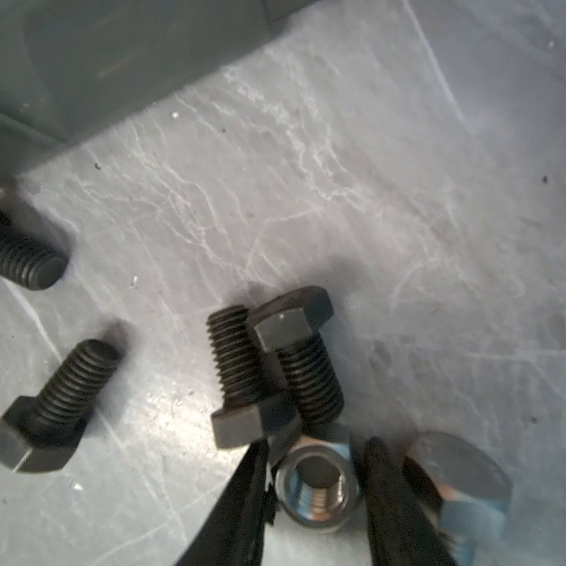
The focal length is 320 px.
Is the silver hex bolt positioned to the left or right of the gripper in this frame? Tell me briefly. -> I'm going with right.
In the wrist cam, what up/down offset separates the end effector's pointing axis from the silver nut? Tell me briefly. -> Move 0.6 cm down.
